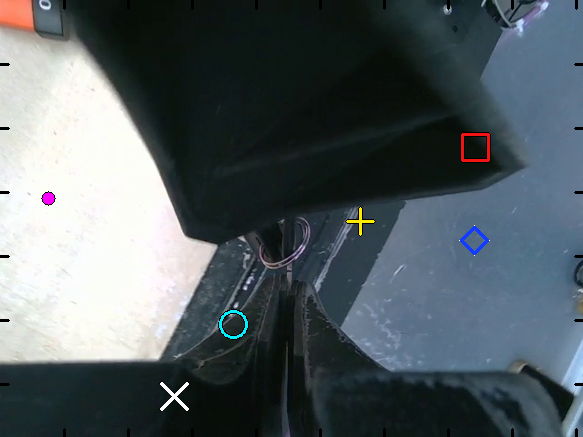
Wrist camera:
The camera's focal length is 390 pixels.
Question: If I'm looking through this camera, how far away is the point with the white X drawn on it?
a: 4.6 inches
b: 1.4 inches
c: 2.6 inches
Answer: b

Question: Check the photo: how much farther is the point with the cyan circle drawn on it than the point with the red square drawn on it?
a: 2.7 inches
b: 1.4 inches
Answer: b

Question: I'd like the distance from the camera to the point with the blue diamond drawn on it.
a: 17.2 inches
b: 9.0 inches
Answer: a

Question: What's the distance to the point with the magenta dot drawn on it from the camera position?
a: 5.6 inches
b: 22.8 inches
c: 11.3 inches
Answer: c

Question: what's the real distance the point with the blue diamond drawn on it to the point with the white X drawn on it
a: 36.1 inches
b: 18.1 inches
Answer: b

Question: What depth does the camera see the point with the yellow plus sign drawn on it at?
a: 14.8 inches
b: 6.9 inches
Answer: a

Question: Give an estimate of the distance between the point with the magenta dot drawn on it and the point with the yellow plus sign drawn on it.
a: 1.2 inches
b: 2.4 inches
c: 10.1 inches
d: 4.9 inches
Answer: c

